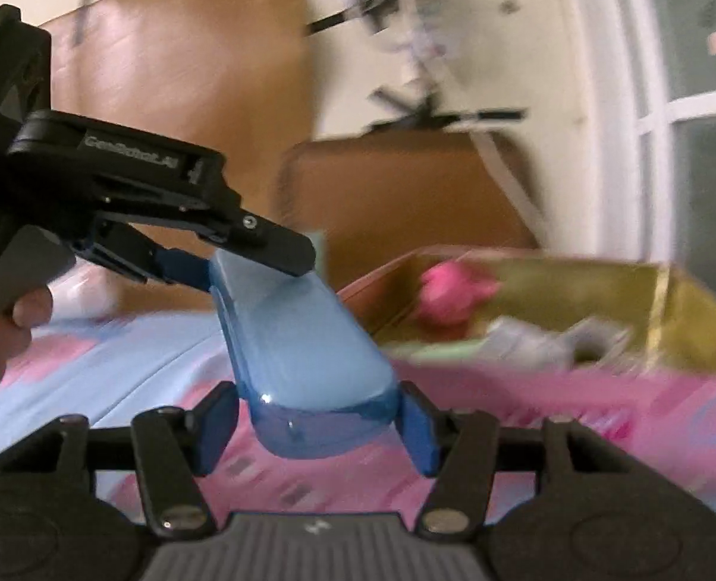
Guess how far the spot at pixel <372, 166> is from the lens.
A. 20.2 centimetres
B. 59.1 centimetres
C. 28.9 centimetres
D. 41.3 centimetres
B
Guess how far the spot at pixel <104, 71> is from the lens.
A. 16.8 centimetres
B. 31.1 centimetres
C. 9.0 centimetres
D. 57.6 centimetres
D
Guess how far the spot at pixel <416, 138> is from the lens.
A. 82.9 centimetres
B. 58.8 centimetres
B
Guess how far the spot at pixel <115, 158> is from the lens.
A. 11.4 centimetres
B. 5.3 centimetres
A
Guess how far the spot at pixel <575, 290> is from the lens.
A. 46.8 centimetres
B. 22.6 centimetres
A
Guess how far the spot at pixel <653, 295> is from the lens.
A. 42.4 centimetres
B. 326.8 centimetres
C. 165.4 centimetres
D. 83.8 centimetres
A
